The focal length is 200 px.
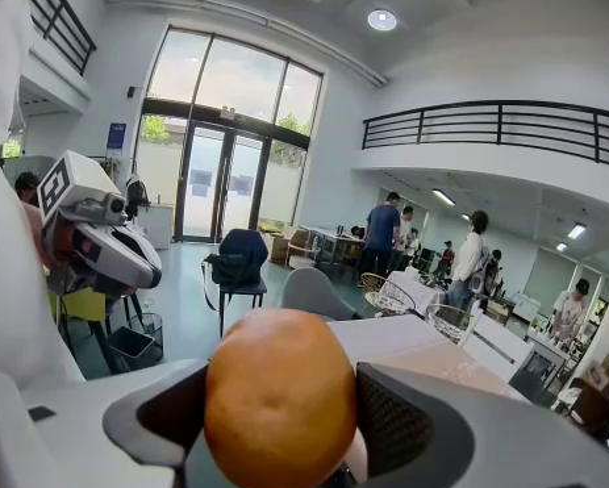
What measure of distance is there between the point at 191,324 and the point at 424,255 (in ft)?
22.464

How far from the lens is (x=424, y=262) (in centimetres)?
598.6

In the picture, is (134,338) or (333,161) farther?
(333,161)

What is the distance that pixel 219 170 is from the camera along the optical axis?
3.633 meters

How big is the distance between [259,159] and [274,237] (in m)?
1.745

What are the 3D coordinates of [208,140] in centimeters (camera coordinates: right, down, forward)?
(-179.8, -204.7, 339.5)

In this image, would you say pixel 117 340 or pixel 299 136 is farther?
pixel 299 136

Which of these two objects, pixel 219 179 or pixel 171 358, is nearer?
pixel 171 358

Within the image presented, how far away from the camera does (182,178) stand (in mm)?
3297

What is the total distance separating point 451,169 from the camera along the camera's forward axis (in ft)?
9.283

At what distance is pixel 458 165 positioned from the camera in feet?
8.966

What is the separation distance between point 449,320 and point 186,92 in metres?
5.246

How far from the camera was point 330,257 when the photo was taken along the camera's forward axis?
146.01 inches

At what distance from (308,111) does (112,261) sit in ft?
16.816

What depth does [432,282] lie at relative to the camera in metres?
1.910

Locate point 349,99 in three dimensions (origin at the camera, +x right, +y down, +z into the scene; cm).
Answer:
(111.5, -351.2, 430.8)

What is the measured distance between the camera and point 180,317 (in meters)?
1.530
